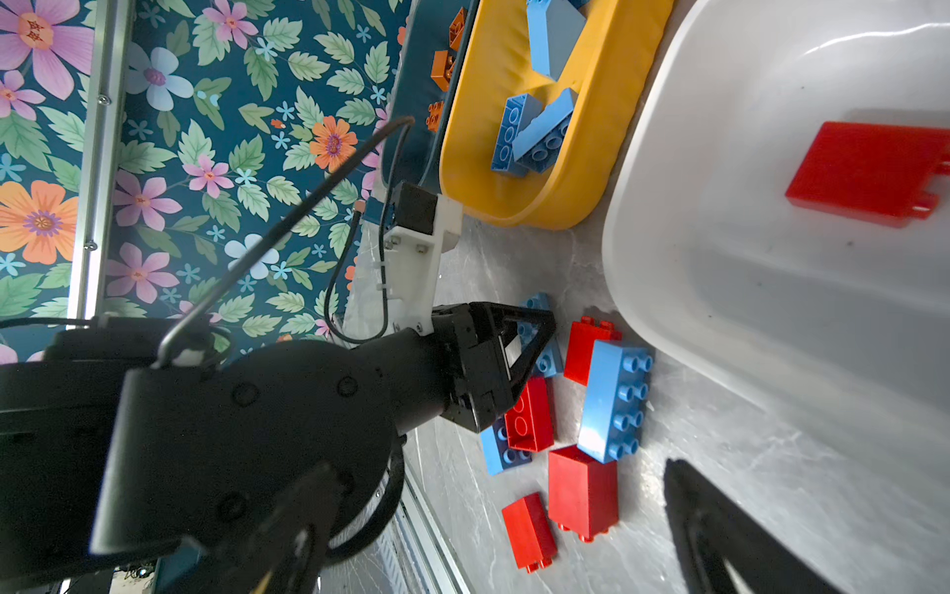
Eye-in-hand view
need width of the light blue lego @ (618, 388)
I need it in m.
0.035

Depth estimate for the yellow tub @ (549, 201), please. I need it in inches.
8.3

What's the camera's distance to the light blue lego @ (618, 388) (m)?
0.193

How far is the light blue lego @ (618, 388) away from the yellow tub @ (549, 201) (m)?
0.113

